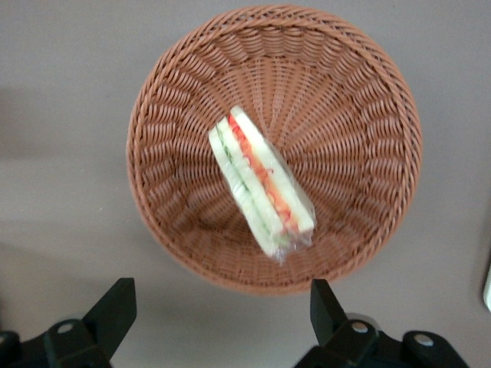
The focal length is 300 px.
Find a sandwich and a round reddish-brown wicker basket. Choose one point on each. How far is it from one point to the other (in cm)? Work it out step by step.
Sandwich: pixel (261, 188), depth ≈ 25.7 cm
Round reddish-brown wicker basket: pixel (169, 92), depth ≈ 29.5 cm
Gap in the image plane ≈ 13.0 cm
Depth gap = 29.5 - 25.7 = 3.8 cm
Total distance = √(gap in the image plane² + depth gap²) = √(13.0² + 3.8²) = 13.5 cm
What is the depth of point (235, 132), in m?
0.289
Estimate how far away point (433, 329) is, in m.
0.404
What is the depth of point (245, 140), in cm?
27.8
